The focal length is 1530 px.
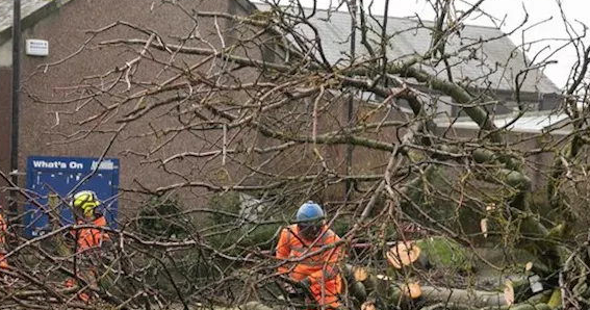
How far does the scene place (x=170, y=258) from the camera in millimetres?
9070

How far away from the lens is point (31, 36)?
82.4ft

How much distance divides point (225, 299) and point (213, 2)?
1712cm

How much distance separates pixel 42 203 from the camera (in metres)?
9.25

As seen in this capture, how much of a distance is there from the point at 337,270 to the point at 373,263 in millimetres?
253

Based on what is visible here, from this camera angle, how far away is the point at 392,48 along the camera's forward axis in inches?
436

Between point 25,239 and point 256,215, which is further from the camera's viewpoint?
point 256,215

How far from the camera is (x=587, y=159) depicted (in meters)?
10.4

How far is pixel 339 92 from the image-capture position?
989 cm

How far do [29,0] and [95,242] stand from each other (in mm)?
17853

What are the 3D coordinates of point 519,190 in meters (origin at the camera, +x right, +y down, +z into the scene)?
(1.46, 0.24, 10.06)

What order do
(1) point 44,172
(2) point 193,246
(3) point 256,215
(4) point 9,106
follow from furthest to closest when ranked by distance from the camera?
1. (4) point 9,106
2. (1) point 44,172
3. (3) point 256,215
4. (2) point 193,246

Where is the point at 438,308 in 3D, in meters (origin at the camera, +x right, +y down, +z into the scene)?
(0.85, 0.91, 9.13)

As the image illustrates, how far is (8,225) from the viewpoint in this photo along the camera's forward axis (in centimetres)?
913

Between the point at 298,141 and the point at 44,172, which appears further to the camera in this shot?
the point at 44,172

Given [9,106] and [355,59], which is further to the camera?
[9,106]

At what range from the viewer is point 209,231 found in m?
10.1

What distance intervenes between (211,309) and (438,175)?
2.14 meters

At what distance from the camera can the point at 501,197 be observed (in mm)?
8690

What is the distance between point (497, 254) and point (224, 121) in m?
5.35

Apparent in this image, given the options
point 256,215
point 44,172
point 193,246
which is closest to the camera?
point 193,246

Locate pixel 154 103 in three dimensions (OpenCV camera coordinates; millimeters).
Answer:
(-888, -327, 9646)

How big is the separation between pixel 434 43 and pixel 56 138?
1517 centimetres
